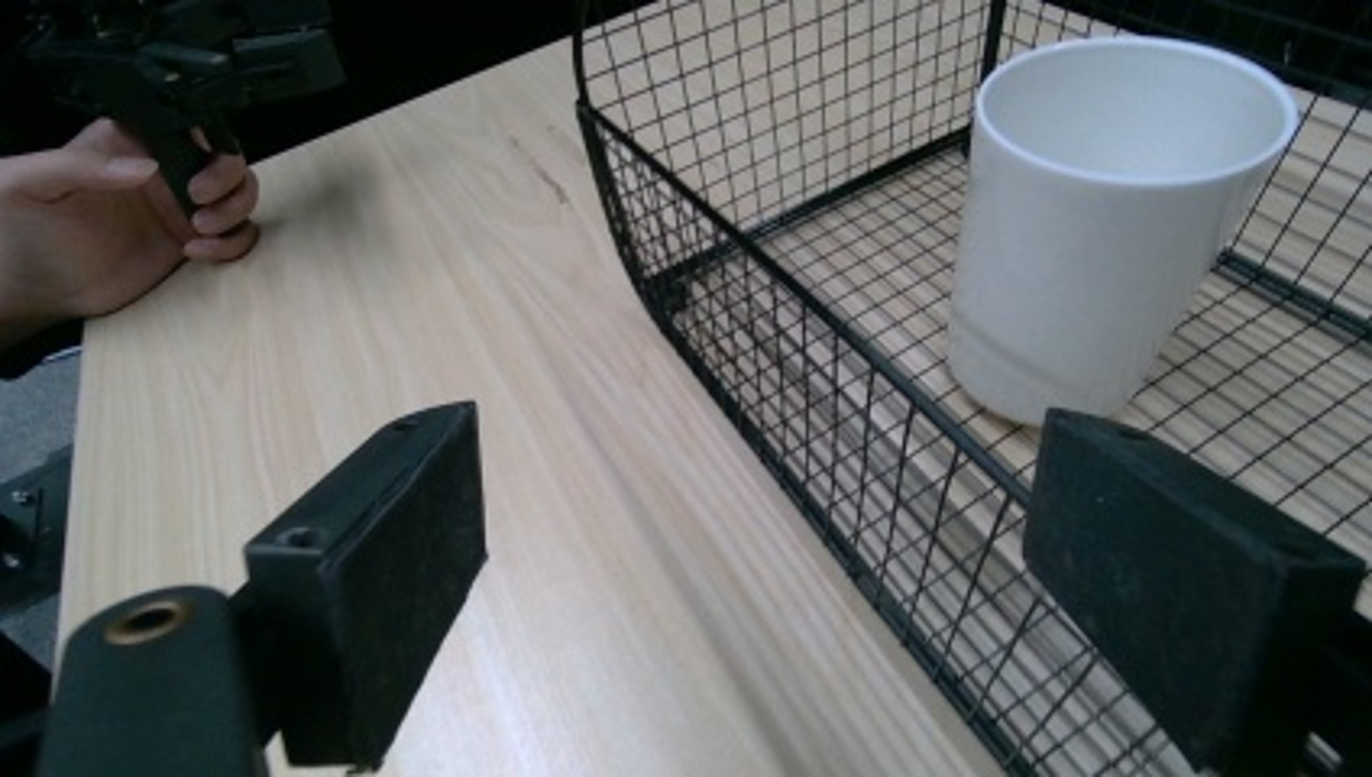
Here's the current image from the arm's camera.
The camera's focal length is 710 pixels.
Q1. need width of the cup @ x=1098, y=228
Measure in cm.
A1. ~7.3 cm.

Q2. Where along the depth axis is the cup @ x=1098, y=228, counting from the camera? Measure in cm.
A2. ~17.4 cm.

